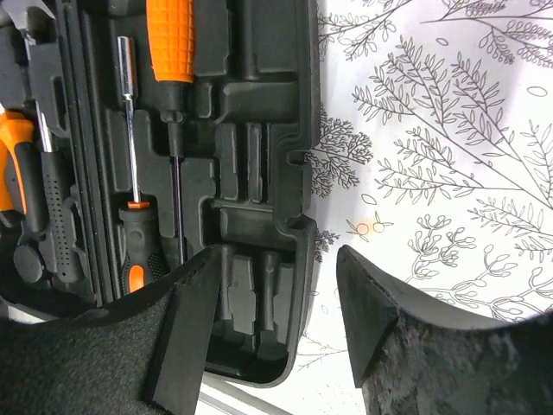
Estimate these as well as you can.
Question: Would you say the tool case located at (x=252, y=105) is left or right of the gripper?
1) left
2) right
Answer: 1

Question: How far must the arm move sideways so the gripper is aligned with the screwdriver located at (x=169, y=17)?
1) right: 6 cm
2) left: 6 cm
Answer: 2

Question: From the fingertips, how far forward (along the gripper axis) is the tool case?
1) 8 cm
2) 4 cm
Answer: 1

Question: Tool tip moves 20 cm along its heading. Still short of the screwdriver located at (x=169, y=17) afterwards?
1) Yes
2) No
Answer: 2

